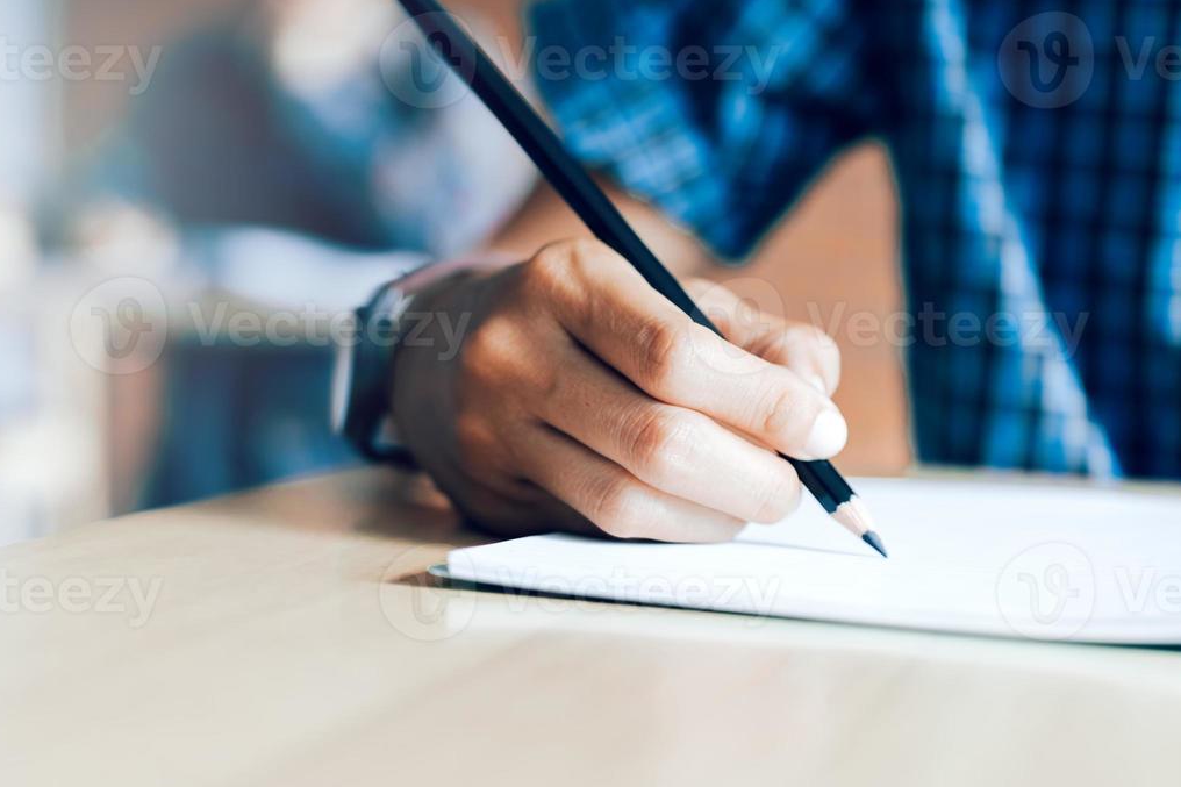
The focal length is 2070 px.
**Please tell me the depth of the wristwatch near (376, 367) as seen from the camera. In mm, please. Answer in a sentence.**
Relative to the camera, the wristwatch near (376, 367) sits at a depth of 533 millimeters.

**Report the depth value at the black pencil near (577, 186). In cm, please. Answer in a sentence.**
In this image, the depth of the black pencil near (577, 186) is roughly 43.5 centimeters.

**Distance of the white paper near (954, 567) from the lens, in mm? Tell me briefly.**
The white paper near (954, 567) sits 405 millimeters from the camera.

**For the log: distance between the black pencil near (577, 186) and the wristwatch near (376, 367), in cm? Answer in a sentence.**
The real-world distance between the black pencil near (577, 186) and the wristwatch near (376, 367) is approximately 11.6 centimeters.

